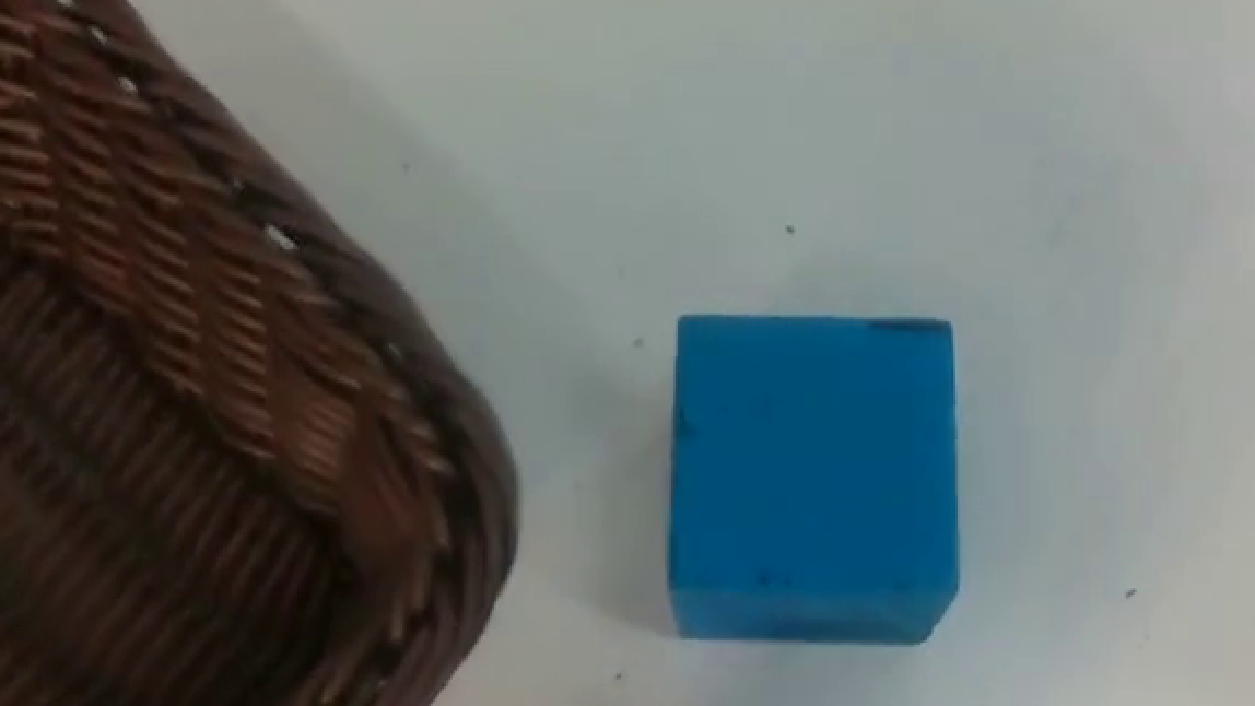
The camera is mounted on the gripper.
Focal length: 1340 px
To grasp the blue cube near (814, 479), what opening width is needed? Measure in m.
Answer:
0.048m.
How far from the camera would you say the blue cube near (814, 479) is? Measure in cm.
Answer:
22.4cm.
